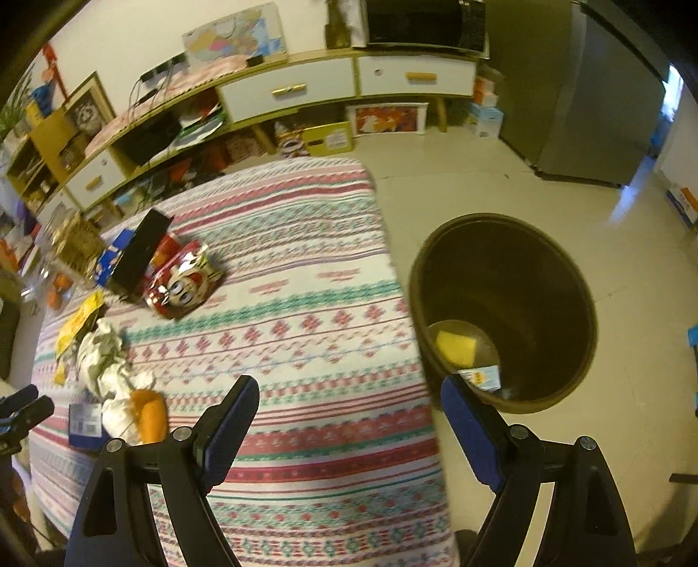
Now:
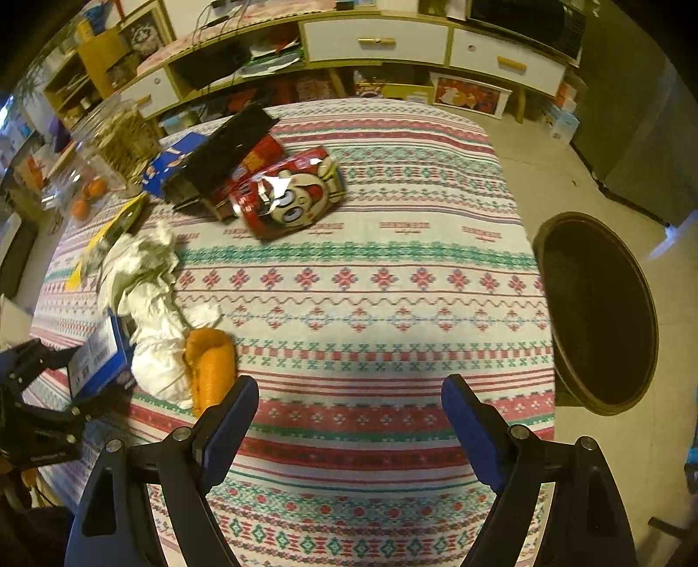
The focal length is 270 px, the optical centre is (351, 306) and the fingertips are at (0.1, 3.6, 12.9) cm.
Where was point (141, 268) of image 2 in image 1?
[101, 356]
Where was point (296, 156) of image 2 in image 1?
[183, 250]
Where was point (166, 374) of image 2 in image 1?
[120, 423]
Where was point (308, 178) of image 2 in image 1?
[188, 269]
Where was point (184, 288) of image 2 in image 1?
[132, 362]
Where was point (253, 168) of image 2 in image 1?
[159, 263]
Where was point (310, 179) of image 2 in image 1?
[190, 269]
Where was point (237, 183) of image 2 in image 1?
[150, 279]
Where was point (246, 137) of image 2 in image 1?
[151, 240]
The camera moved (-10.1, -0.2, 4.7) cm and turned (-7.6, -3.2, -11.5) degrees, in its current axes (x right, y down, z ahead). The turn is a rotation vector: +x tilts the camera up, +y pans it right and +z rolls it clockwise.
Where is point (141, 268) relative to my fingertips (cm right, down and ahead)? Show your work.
Same point in image 1: (101, 356)
Lens distortion: too large to triangulate
Depth by eye ≈ 16.5 cm
Right of the camera ≈ -16.6 cm
Down from the camera ≈ -3.1 cm
Offset = (right, down, depth) - fingertips = (-16.6, -3.1, 16.5) - (0.1, 3.6, 12.9) = (-16.7, -6.7, 3.6) cm
Between the fingers? no
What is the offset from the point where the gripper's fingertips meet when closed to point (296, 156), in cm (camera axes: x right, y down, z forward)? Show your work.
Same point in image 1: (183, 250)
Lens distortion: too large to triangulate
Depth by eye ≈ 18.3 cm
Right of the camera ≈ -4.2 cm
Down from the camera ≈ -11.7 cm
Offset = (right, down, depth) - fingertips = (-4.2, -11.7, 18.3) - (0.1, 3.6, 12.9) = (-4.3, -15.3, 5.4) cm
Between the fingers? no
